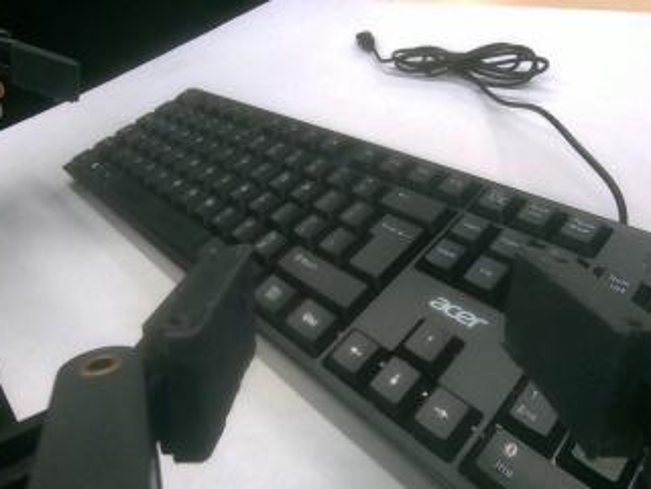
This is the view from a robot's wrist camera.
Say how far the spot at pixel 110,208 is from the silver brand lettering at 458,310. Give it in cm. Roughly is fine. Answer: Approximately 23 cm.
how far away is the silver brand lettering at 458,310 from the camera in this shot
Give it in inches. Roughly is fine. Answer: 7 in.
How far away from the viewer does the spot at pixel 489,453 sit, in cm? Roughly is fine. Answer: It's about 13 cm away.
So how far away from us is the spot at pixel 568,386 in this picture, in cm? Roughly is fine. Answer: It's roughly 7 cm from the lens.
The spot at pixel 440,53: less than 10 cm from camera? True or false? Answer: false
